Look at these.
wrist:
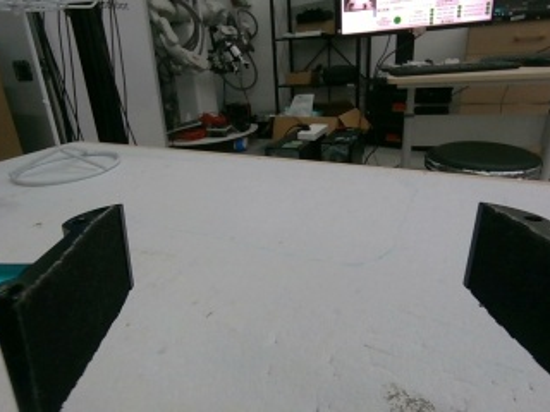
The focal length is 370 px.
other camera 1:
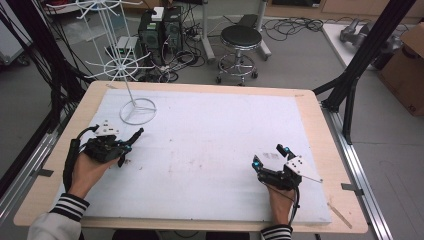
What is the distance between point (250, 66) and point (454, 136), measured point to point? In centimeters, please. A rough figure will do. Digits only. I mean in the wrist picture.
199
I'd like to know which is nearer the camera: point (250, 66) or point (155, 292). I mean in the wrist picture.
point (155, 292)
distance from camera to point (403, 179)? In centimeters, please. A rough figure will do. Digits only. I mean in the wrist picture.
39
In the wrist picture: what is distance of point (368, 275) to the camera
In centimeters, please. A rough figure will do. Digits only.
23
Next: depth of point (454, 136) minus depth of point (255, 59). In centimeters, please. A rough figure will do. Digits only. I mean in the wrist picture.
-145
